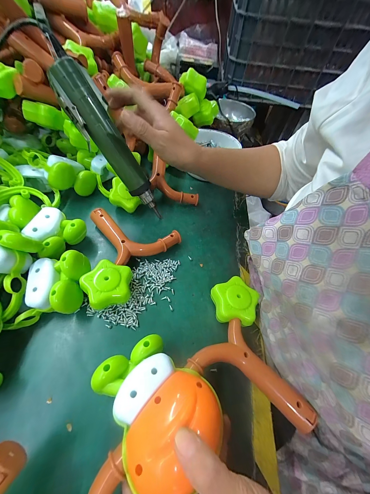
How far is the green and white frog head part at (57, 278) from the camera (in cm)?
26.7
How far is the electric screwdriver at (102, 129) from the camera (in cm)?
30.5
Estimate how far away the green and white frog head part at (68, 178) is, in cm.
37.1
